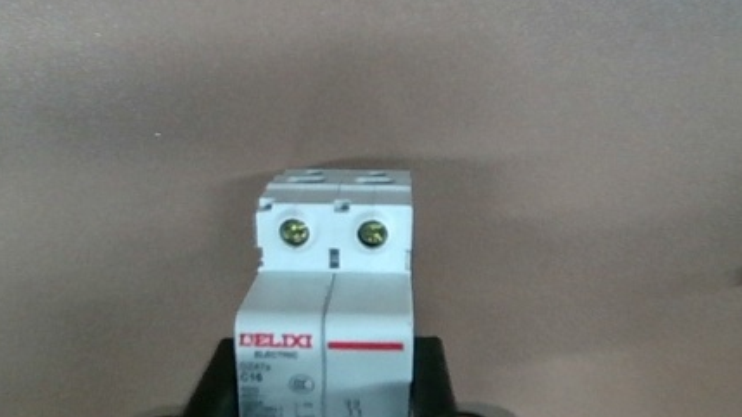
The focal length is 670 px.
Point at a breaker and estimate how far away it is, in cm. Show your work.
Location: (324, 329)
Edges: (236, 351), (412, 351)
Apparent span = 412 - 236 = 176 px
True span ≈ 3.5 cm
Distance = focal length * true span / apparent span = 670 * 3.5 / 176 = 13.3 cm
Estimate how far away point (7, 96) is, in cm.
19.4
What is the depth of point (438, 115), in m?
0.188
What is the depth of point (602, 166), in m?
0.188
